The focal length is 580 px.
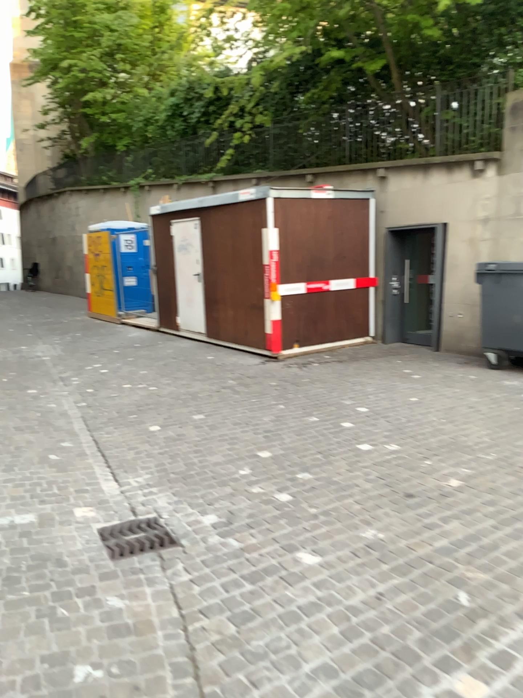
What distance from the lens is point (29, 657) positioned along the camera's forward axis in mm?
2219

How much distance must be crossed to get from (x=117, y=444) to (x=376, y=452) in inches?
83.9

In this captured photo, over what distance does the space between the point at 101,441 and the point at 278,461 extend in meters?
1.58

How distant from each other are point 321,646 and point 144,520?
1.55 m

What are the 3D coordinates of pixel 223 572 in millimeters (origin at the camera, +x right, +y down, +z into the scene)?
(-194, 1113, 2859)

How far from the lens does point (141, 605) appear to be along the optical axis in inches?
101

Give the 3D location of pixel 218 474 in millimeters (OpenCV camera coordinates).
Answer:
(-324, 924, 4199)

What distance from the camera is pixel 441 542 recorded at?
305 cm

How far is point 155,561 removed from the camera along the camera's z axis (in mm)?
2990

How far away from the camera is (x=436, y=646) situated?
7.38ft

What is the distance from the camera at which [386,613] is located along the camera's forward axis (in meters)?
2.47

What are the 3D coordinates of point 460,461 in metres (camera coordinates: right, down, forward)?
(1.44, 0.83, 4.22)

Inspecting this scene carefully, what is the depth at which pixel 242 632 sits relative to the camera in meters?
2.38

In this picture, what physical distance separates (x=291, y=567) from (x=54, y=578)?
115cm

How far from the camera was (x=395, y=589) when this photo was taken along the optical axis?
8.67 feet

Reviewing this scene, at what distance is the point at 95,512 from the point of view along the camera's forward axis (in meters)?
3.61
